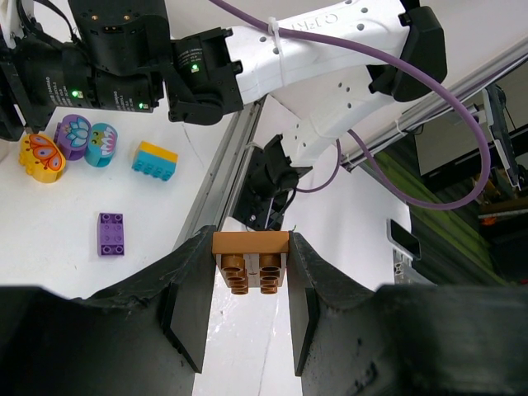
> If a tool must reach the orange-brown brick at (250, 269) from the side not facing the purple brick at (110, 234), is that left or right, from the camera's view?
Right
> If you rotated the image a full 360 degrees, which side of the orange-brown brick at (250, 269) would the purple brick at (110, 234) be on, right or left?
Left
> First claim: the orange-brown brick at (250, 269) is not nearer the camera than the teal-and-yellow brick at (154, 160). Second claim: the teal-and-yellow brick at (154, 160) is not nearer the camera than the orange-brown brick at (250, 269). Which is accurate, the second claim or the first claim?
The second claim
> If the items were listed from top to bottom as they appear in the image, would the orange-brown brick at (250, 269) come before the teal-and-yellow brick at (154, 160)?
No
> With +z pointing forward from the camera, does the orange-brown brick at (250, 269) have the lesser z coordinate compared with the purple brick at (110, 234)?
Yes
